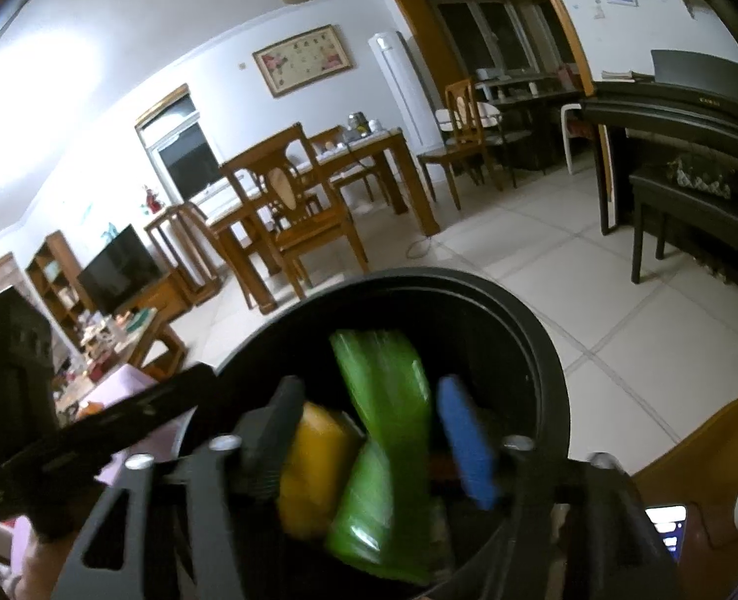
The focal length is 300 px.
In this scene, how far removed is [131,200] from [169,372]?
2477 millimetres

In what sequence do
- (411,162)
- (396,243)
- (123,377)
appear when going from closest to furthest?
(123,377) → (411,162) → (396,243)

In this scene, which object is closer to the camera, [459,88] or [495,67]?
[459,88]

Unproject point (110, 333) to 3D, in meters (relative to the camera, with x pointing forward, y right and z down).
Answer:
(1.689, -1.961, 0.226)

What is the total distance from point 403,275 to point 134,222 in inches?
160.55

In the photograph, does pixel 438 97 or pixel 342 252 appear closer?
pixel 342 252

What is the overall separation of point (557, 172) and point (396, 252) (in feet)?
6.015

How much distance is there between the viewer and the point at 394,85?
2.798 meters

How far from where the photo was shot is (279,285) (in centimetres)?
245.2

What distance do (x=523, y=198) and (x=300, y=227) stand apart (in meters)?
1.715

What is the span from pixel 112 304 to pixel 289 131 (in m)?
3.406

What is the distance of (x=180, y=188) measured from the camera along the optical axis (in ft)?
9.982

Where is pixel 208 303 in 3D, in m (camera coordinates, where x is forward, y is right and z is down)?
(2.955, -1.709, 0.024)

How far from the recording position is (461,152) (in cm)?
227.6

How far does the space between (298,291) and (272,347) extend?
4.883ft

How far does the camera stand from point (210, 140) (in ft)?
9.440

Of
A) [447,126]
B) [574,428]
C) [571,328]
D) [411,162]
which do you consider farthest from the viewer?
[447,126]

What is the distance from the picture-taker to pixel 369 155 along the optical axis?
1.765m

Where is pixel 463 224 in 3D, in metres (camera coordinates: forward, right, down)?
(2.095, 0.684, -0.549)

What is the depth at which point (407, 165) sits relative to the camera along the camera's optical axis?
1.874 meters

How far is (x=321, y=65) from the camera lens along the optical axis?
2.762 m

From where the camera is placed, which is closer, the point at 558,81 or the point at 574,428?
the point at 574,428

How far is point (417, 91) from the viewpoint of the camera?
276.0 cm
